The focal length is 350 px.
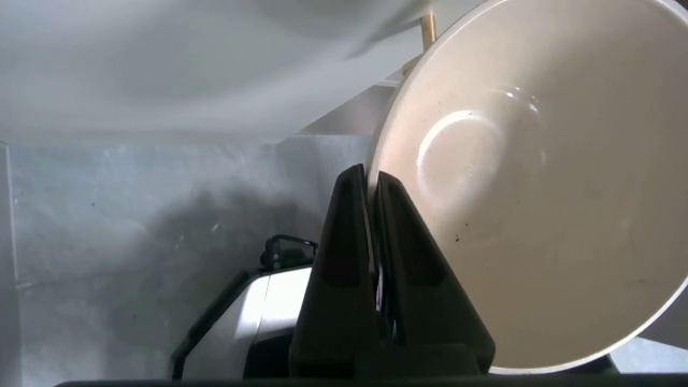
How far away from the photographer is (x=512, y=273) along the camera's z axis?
0.592 ft

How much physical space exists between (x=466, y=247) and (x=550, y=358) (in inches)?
2.44

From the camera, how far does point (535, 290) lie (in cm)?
17.3

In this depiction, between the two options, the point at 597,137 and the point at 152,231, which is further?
the point at 152,231

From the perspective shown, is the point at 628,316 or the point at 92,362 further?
the point at 92,362

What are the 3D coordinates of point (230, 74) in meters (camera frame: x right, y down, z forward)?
(-0.083, -0.091, 0.256)

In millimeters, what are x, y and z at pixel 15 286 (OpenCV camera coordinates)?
(-552, 147, 583)

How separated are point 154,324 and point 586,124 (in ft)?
2.478

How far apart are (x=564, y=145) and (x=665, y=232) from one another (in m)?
0.058

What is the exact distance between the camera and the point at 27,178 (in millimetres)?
591

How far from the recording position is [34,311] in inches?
23.34

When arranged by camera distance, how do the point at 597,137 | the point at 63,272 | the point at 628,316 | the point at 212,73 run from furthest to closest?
1. the point at 63,272
2. the point at 212,73
3. the point at 597,137
4. the point at 628,316

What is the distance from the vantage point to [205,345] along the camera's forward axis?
1.661 feet

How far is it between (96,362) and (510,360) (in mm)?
748

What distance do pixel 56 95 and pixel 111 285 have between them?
504 mm

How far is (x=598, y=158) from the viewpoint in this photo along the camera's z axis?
17.5cm

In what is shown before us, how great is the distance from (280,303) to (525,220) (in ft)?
1.420

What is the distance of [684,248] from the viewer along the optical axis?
14.7 cm

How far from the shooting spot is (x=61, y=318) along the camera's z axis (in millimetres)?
608

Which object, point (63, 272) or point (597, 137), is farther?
point (63, 272)

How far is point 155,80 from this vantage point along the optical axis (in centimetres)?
24.8

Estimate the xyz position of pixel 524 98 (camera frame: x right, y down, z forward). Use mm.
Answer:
(92, -51, 177)

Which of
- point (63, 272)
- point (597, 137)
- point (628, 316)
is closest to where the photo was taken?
point (628, 316)
